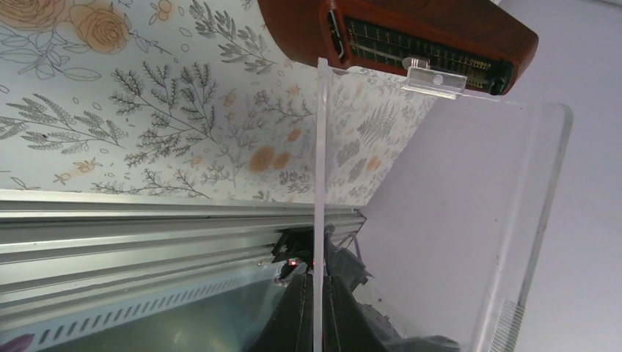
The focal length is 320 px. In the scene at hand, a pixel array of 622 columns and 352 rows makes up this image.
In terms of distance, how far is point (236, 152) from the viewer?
350mm

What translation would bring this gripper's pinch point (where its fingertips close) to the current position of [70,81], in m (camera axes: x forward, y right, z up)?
(0.102, -0.154, 0.093)

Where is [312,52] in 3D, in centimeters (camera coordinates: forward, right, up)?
(28.4, 0.0, 11.0)

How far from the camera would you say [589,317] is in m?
0.661

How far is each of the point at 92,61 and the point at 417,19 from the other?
0.213 metres

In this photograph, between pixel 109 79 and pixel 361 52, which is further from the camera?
pixel 361 52

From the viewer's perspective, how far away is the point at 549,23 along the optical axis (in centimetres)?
73.7

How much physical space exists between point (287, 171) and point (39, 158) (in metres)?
0.284

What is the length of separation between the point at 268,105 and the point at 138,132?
0.139 meters

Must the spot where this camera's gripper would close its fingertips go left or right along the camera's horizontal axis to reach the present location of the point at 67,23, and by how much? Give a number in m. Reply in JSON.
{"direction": "left", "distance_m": 0.143}

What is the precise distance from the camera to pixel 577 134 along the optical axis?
69.5cm

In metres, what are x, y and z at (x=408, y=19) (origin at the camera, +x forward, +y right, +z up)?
(0.214, 0.066, 0.106)

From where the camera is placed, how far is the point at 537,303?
27.72 inches

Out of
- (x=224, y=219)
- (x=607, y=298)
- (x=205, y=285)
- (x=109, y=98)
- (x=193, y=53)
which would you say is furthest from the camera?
(x=607, y=298)

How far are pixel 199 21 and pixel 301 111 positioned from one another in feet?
0.589

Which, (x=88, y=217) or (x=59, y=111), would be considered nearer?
(x=59, y=111)

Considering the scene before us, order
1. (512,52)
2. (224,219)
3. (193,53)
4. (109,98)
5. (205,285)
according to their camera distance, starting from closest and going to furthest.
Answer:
(512,52), (109,98), (193,53), (224,219), (205,285)

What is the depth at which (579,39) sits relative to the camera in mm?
708

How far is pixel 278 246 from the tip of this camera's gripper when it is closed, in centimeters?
47.0

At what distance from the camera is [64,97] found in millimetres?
200

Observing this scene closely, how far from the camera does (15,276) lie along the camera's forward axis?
0.238 m

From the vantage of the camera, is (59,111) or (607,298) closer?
(59,111)

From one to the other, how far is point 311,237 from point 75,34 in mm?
507

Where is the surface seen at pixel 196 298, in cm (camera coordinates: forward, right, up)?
(45.0, -16.4, -17.6)

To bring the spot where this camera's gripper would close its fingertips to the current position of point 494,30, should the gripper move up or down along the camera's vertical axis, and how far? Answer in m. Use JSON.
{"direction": "up", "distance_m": 0.127}

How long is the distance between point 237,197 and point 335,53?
215mm

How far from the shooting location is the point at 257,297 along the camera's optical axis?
0.609m
